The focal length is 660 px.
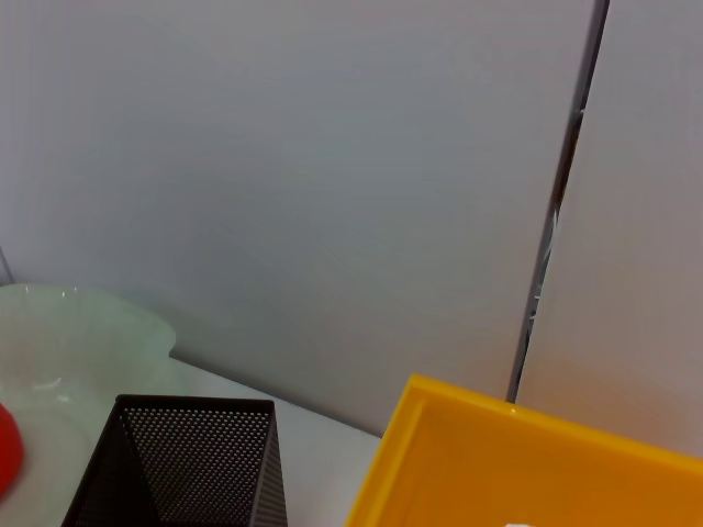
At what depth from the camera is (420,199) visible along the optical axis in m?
0.315

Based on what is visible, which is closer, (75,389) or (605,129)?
(605,129)

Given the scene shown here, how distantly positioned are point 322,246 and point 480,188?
10.0 centimetres

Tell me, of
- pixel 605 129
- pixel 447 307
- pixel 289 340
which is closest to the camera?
pixel 605 129

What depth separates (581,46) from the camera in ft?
0.808

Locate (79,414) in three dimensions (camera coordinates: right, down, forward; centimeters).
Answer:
(-17.8, 9.5, 42.7)

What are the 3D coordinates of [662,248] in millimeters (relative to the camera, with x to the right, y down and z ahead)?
(126, -7, 278)

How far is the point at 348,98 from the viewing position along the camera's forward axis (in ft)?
0.987

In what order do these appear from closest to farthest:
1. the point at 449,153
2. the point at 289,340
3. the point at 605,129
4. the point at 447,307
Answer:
the point at 605,129 → the point at 449,153 → the point at 447,307 → the point at 289,340

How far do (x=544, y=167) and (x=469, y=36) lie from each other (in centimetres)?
6.2

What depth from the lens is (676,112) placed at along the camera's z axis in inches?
9.68

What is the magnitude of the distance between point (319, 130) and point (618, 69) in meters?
0.135

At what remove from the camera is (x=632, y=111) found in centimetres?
25.2

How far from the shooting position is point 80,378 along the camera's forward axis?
1.452ft

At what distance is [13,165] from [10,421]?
0.539 ft

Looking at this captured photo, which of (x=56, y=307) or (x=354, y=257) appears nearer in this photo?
(x=354, y=257)

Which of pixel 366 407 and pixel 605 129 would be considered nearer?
pixel 605 129

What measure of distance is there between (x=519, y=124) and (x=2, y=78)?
30.0 centimetres

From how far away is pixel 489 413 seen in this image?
290 millimetres

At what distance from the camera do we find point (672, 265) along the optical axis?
281 mm

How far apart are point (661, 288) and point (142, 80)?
270 millimetres

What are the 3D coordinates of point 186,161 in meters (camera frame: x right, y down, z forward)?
(-0.095, -0.057, 0.366)

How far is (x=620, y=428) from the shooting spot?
13.55 inches
